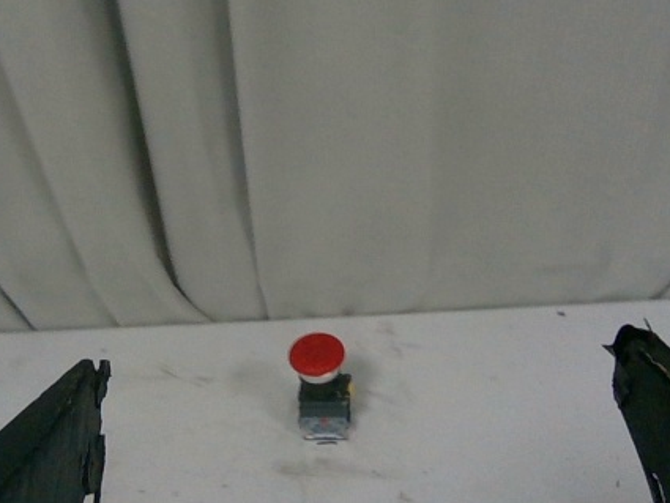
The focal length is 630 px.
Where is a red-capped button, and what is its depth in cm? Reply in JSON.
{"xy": [317, 352], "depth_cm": 41.8}
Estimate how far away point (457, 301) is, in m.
0.526
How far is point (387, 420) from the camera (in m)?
0.454
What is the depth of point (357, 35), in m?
0.378
